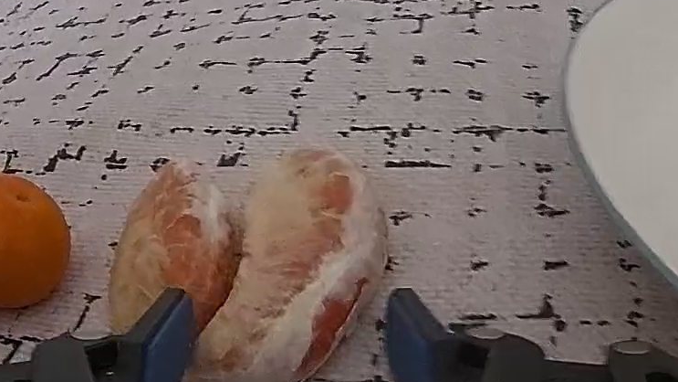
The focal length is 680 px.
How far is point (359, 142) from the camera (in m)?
0.23
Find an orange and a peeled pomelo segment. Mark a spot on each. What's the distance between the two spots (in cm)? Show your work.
Orange: at (5, 229), depth ≈ 18.2 cm
Peeled pomelo segment: at (315, 238), depth ≈ 17.7 cm
Difference across the image ≈ 8.8 cm
Depth difference = 18.2 − 17.7 = 0.5 cm
Distance = √(difference across the image² + depth difference²) = √(8.8² + 0.5²) = 8.8 cm
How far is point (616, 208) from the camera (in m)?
0.14
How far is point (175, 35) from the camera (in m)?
0.33
